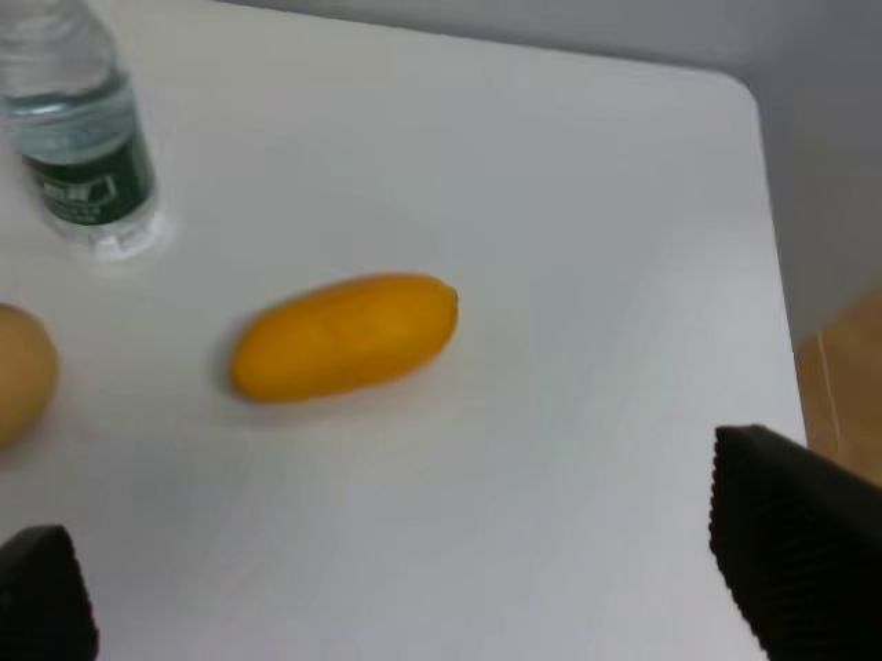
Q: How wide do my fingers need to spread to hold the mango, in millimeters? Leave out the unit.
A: 50
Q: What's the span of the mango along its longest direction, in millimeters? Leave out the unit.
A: 111
